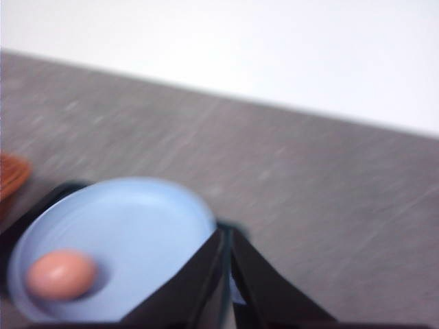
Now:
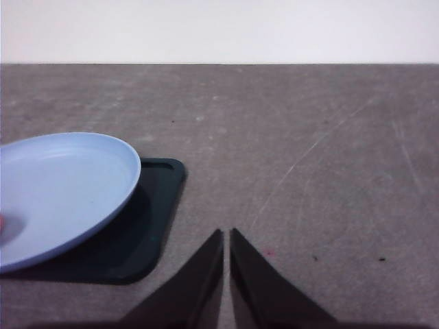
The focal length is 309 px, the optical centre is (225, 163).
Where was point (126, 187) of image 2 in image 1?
hidden
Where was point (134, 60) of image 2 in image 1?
[206, 89]
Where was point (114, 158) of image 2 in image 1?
[191, 216]
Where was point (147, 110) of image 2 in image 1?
[216, 154]
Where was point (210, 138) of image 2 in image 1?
[274, 202]
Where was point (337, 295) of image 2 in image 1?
out of view
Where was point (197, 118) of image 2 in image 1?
[262, 175]
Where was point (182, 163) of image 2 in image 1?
[248, 229]
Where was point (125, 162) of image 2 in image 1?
[201, 224]
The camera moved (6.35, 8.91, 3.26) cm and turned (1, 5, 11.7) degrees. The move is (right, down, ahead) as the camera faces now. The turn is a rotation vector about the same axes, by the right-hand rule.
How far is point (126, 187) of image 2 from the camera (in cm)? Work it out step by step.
Same point in image 1: hidden, so can't triangulate
Depth by eye ≈ 31.1 cm
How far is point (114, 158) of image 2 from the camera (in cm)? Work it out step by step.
Same point in image 1: (191, 216)
Lens distortion: small
Corrected for the turn = (191, 216) rotated by (-1, -5, -11.7) degrees = (176, 231)
Shift in y = 231 − 158 = 73 px
Pixels from centre = 231 − 163 = 68 px
Depth = (focal length × move down − pixels from centre × move ahead) / shift = (309 × 8.91 − 68 × 3.26) / 73 = (2753.19 − 221.68) / 73 = 2531.51 / 73 = 34.7 cm
